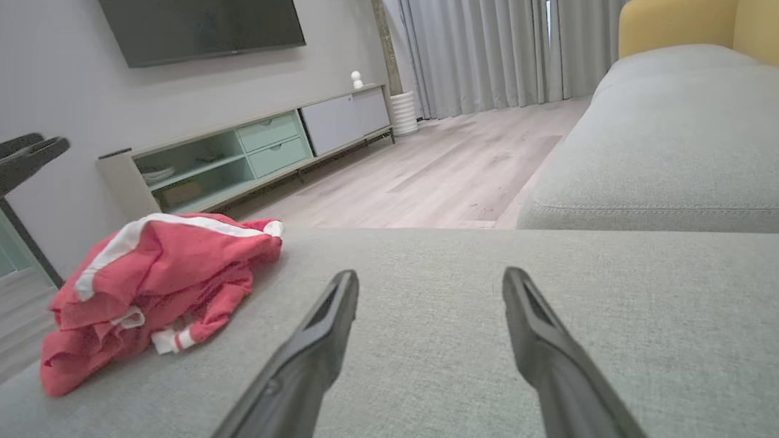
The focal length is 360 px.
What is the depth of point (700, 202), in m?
0.428
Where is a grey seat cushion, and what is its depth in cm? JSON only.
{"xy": [724, 322], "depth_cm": 20.3}
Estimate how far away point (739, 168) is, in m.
0.439
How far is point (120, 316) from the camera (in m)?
0.287
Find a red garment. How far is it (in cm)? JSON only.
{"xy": [159, 285], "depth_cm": 29.2}
